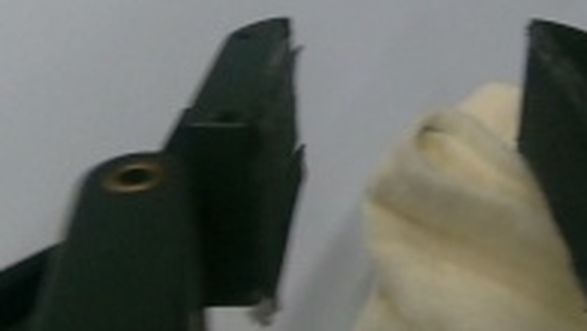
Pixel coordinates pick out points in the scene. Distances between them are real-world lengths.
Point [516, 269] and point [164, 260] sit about 3 in from each other.
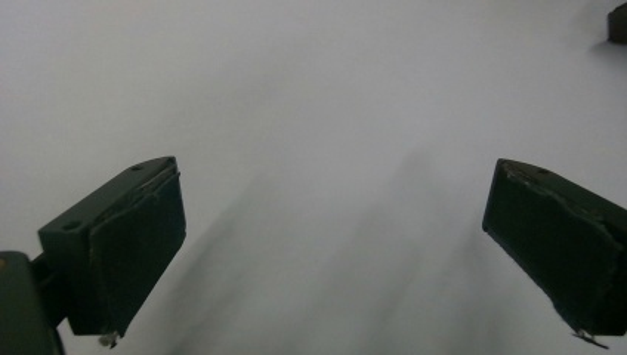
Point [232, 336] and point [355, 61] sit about 5 in from each other.
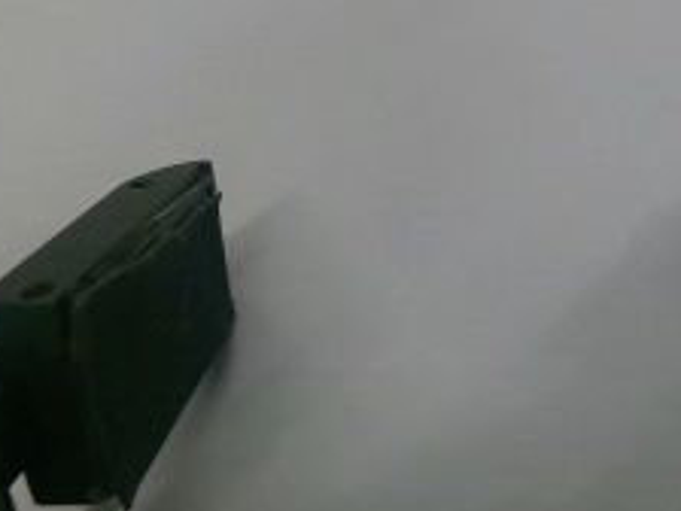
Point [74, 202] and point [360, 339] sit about 2 in from each other.
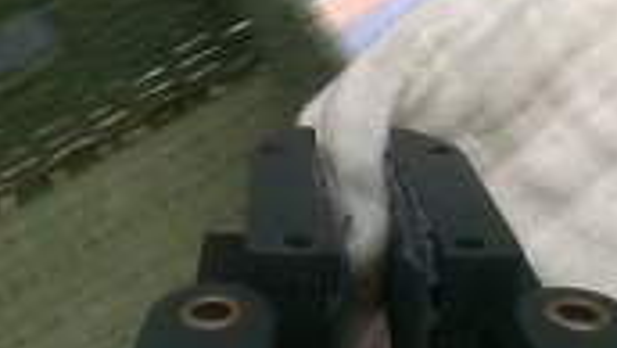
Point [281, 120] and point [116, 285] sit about 4 in from each other.
